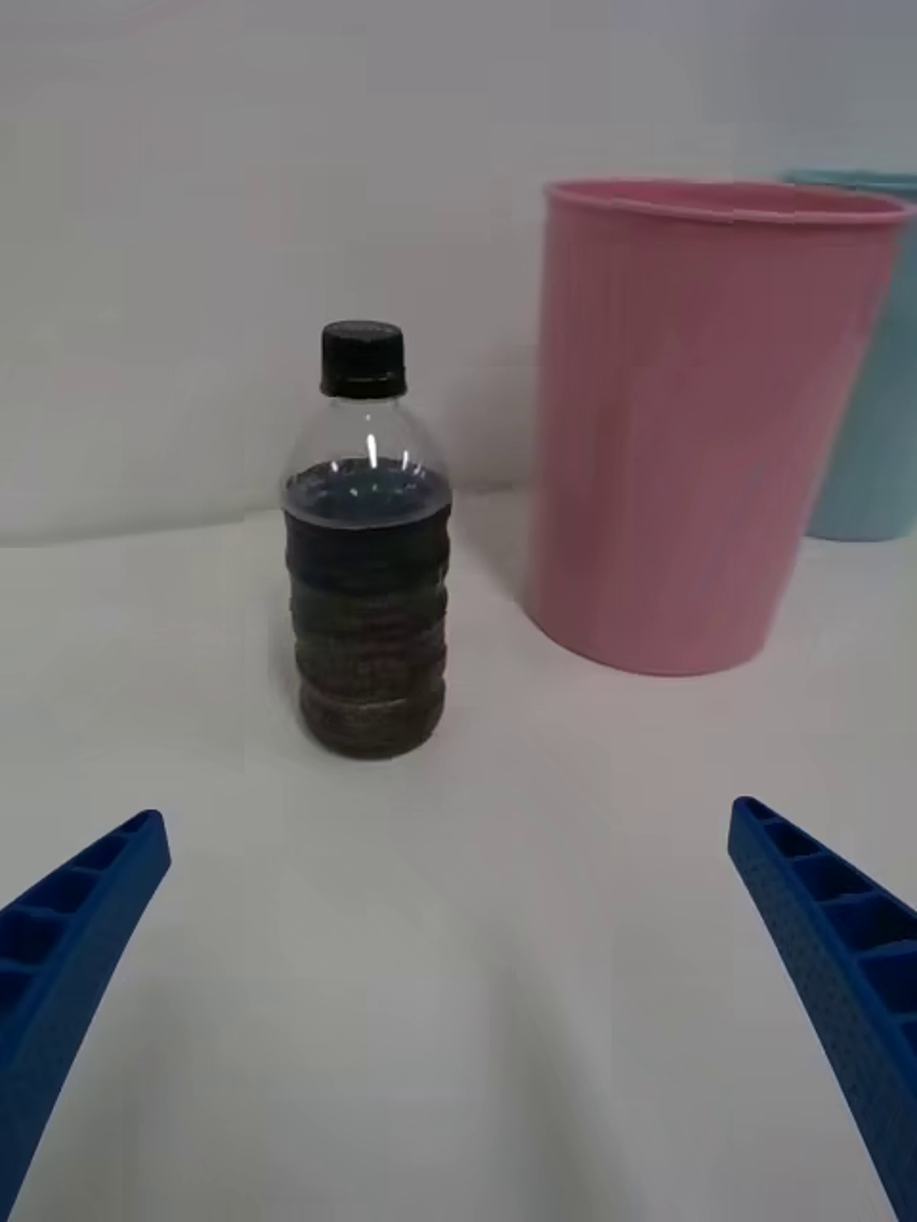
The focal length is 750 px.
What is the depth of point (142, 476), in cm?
51.6
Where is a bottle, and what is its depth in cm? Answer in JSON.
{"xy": [369, 556], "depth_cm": 28.5}
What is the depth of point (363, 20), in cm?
41.7
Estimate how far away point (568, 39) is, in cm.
44.8
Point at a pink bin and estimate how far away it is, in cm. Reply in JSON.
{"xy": [705, 422], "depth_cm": 32.8}
